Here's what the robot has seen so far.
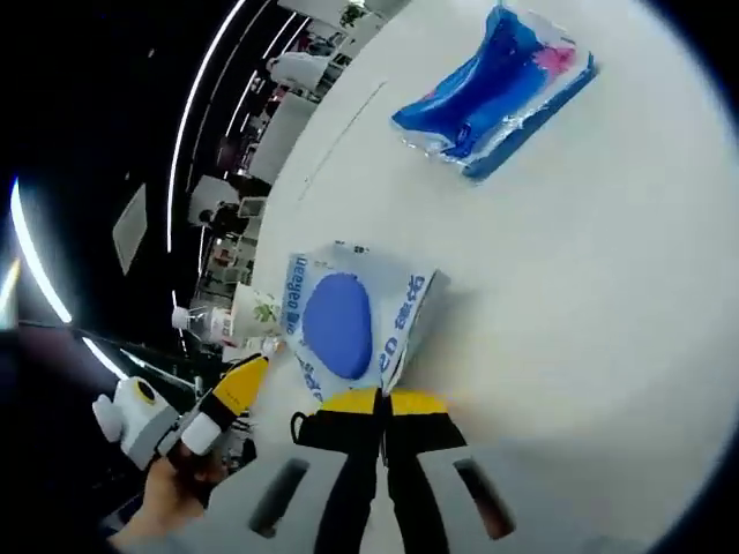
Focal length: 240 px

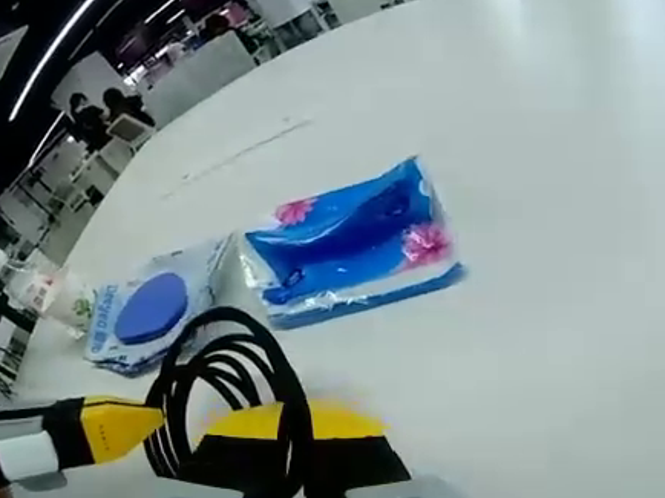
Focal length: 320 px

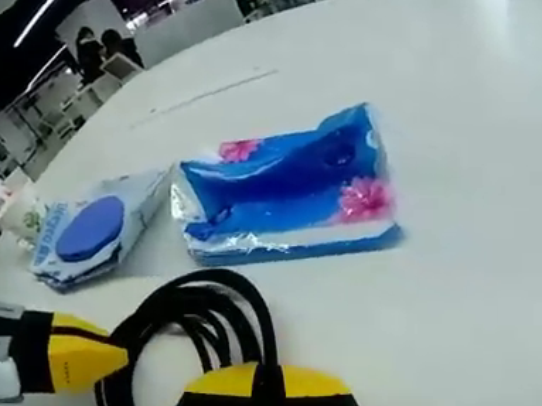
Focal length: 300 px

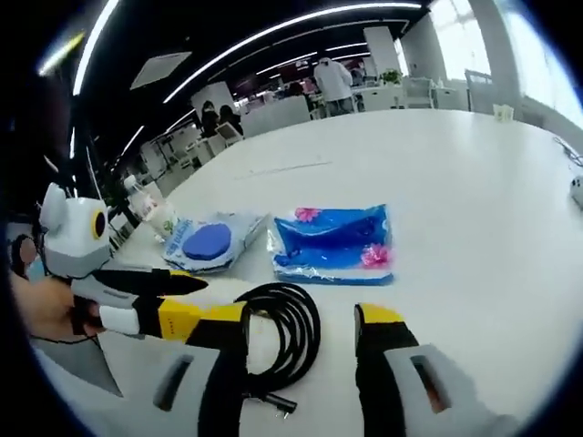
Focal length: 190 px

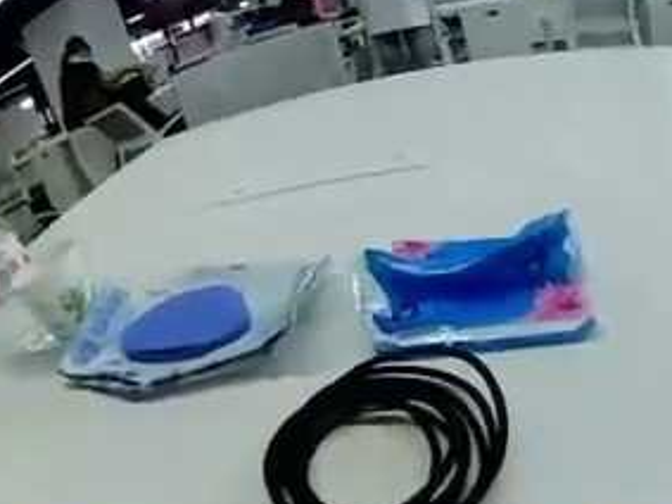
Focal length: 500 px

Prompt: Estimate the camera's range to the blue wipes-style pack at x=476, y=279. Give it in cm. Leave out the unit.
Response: 28.8

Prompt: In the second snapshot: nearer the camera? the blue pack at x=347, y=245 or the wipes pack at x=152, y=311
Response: blue pack

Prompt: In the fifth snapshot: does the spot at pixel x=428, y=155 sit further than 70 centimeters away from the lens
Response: No.

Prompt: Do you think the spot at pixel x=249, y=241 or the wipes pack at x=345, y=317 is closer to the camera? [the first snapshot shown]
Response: wipes pack at x=345, y=317

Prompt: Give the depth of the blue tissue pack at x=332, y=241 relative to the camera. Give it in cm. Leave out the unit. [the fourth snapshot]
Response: 20.4

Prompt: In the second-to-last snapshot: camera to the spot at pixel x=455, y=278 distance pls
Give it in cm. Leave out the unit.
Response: 13.4

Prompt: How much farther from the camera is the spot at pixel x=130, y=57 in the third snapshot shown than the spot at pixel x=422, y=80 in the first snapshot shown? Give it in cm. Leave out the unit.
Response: 233.9

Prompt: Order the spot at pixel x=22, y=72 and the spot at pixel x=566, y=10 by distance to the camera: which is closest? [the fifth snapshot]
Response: spot at pixel x=566, y=10

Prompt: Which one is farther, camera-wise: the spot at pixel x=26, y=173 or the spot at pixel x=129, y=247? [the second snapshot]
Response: spot at pixel x=26, y=173

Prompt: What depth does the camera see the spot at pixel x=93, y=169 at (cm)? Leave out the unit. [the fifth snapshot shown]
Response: 353.5

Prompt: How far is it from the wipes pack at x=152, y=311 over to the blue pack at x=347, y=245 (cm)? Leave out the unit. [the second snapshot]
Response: 19.6

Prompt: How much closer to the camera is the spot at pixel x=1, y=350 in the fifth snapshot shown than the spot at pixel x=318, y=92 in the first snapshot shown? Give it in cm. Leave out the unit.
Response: 150.2

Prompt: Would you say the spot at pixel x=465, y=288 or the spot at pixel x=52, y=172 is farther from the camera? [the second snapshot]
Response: spot at pixel x=52, y=172

